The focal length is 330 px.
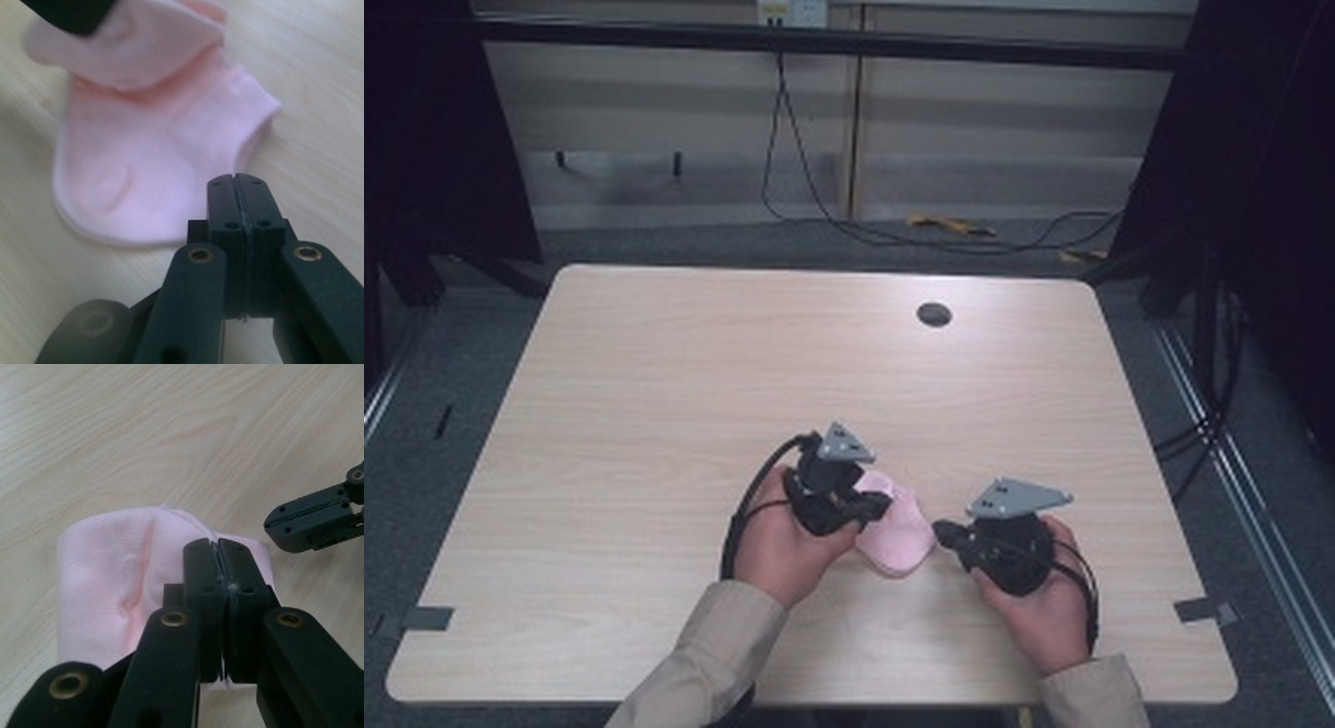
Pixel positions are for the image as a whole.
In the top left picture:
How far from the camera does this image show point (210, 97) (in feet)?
0.470

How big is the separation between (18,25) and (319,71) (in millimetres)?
179

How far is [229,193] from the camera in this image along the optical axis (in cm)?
9.0

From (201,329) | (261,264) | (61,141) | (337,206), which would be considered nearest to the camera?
(201,329)

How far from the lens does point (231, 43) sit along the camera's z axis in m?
0.188

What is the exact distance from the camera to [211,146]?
125mm

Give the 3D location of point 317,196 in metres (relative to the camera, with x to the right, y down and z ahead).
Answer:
(0.056, 0.006, 0.133)

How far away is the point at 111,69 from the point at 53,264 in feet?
0.283

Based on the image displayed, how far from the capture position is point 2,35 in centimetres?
20.1

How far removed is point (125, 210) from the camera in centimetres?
11.7

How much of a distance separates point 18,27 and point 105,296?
0.174 meters

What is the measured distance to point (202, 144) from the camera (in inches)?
4.98

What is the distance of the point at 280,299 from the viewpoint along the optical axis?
0.241ft

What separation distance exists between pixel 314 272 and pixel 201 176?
6.3 centimetres

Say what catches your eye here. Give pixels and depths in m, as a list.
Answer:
- pink sock [149, 162]: 0.126 m

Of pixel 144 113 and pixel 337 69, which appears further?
pixel 337 69

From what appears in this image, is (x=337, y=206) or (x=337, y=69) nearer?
(x=337, y=206)

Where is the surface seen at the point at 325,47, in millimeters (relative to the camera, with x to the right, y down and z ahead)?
(82, -77, 182)
